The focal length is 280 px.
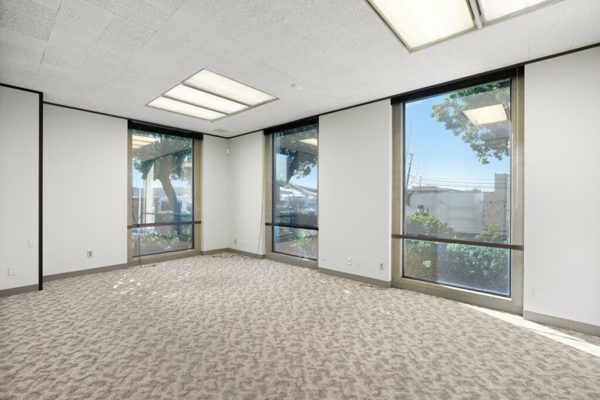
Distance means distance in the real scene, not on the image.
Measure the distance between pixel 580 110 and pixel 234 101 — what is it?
4.37 metres

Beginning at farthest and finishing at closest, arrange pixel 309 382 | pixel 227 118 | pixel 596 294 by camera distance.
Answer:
pixel 227 118 → pixel 596 294 → pixel 309 382

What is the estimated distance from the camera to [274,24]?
253 centimetres

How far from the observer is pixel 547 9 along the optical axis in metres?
2.32

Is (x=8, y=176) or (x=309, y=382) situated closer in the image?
(x=309, y=382)

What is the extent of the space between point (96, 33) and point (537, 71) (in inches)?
184

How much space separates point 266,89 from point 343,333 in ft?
10.9

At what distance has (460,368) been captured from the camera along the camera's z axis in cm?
225

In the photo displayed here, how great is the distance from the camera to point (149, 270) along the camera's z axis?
17.3 ft

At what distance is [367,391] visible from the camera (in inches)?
77.9

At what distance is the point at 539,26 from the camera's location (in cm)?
254

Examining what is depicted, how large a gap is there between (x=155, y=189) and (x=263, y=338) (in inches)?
182

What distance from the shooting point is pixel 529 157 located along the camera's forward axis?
317 cm

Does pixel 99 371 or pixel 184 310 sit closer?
pixel 99 371

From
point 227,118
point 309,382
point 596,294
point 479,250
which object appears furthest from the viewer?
point 227,118

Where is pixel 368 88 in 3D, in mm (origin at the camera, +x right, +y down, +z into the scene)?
(975, -1598, 3943)

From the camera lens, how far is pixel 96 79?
366 centimetres

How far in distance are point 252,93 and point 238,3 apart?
198 centimetres

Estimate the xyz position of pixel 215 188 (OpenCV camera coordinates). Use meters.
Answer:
(-2.10, -0.28, 6.89)

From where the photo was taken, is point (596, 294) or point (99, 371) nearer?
point (99, 371)

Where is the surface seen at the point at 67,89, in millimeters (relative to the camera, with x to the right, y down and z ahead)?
(-3346, -1595, 3979)

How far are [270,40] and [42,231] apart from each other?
4.34m

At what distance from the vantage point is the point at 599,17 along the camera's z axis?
2428 millimetres
